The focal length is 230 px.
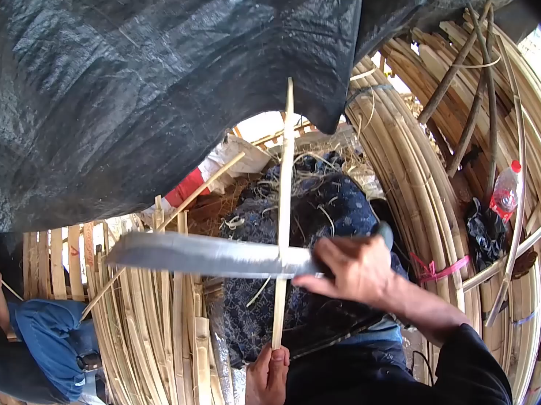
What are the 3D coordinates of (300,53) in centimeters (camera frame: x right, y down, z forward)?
(8.6, -39.0, 49.3)

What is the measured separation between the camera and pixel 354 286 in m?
0.254

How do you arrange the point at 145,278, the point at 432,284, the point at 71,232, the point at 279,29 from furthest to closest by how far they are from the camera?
the point at 71,232, the point at 145,278, the point at 279,29, the point at 432,284

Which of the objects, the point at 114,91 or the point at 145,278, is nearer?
the point at 114,91

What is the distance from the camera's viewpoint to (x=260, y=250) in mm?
255

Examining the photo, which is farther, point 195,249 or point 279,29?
point 279,29

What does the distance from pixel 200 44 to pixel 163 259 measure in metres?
0.436

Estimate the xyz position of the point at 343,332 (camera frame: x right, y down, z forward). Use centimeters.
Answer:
(14.4, 24.3, 35.8)

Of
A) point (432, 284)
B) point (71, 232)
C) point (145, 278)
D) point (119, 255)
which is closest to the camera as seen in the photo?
point (119, 255)

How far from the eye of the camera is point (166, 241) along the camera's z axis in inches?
8.72

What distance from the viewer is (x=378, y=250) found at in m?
0.263

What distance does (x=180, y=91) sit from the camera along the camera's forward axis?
45.9 cm

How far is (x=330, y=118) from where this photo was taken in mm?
644

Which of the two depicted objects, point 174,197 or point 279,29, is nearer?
point 279,29

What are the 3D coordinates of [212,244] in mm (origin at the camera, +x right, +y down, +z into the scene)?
(-63, 46, 238)

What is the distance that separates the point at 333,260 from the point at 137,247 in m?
0.227

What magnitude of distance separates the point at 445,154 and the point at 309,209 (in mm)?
522

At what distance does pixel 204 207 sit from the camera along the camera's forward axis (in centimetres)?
112.6

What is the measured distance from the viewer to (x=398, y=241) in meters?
0.513

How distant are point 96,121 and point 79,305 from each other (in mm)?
855

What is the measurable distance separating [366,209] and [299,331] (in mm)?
315

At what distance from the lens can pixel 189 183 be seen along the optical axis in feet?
2.748

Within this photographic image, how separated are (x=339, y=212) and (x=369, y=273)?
0.257m
